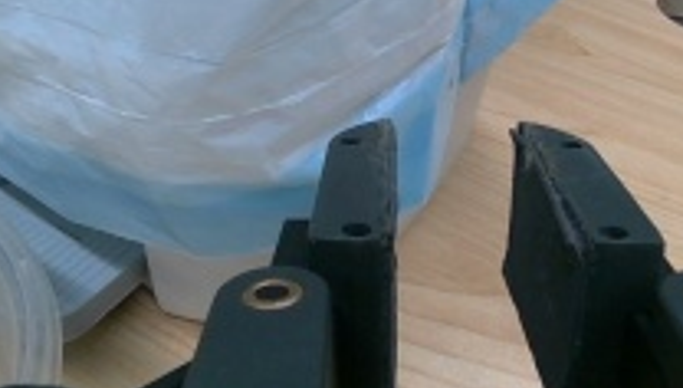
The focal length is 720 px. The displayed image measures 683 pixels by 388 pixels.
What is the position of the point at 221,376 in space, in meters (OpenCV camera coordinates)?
(-0.010, 0.015, 0.063)

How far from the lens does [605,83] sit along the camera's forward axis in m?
0.329

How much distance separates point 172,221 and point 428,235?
0.428ft

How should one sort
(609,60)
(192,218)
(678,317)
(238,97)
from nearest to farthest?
(678,317)
(238,97)
(192,218)
(609,60)

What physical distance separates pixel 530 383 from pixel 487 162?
0.098 metres

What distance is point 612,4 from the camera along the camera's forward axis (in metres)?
0.386

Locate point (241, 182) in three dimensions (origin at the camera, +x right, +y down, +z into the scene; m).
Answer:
(-0.017, -0.002, 0.124)

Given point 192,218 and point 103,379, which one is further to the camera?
point 103,379

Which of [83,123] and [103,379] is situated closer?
[83,123]

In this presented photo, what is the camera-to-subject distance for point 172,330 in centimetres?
21.7

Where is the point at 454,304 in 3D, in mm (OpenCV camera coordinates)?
(37, 36, 232)

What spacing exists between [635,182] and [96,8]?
0.231m

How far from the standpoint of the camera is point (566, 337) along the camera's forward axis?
0.080 m

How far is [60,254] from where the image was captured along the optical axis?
19.4 cm

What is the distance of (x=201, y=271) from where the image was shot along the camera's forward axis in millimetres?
194

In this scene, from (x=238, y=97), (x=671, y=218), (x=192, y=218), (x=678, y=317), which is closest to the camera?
(x=678, y=317)

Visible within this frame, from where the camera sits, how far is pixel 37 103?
0.434 ft

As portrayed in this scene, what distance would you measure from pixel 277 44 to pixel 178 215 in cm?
4.4

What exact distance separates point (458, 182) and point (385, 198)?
0.193m

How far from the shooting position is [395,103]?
0.417 ft

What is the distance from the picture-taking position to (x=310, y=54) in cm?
11.0

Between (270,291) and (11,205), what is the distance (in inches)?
6.04

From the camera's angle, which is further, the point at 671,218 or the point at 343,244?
the point at 671,218
